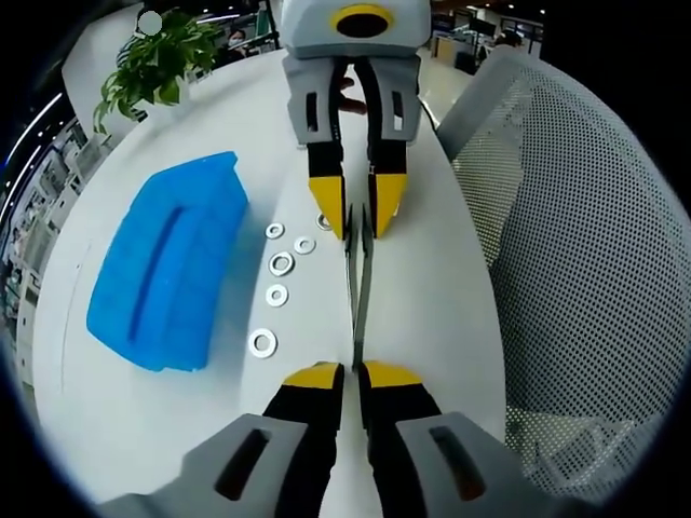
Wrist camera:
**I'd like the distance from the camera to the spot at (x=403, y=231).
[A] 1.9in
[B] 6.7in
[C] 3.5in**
[B] 6.7in

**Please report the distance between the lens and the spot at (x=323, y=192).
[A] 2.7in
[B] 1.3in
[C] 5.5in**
[C] 5.5in

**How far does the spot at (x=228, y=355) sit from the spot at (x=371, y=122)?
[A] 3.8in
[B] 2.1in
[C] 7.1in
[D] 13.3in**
[C] 7.1in

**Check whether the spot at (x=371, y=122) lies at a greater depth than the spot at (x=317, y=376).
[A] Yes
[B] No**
[A] Yes

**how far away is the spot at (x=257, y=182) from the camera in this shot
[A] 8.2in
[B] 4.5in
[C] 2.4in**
[A] 8.2in

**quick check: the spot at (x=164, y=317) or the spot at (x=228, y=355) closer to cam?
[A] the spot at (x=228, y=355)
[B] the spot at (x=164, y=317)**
[B] the spot at (x=164, y=317)

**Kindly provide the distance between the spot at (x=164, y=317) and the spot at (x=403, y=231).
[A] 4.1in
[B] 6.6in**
[B] 6.6in

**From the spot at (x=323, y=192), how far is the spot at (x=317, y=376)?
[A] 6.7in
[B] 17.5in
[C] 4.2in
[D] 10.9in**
[C] 4.2in

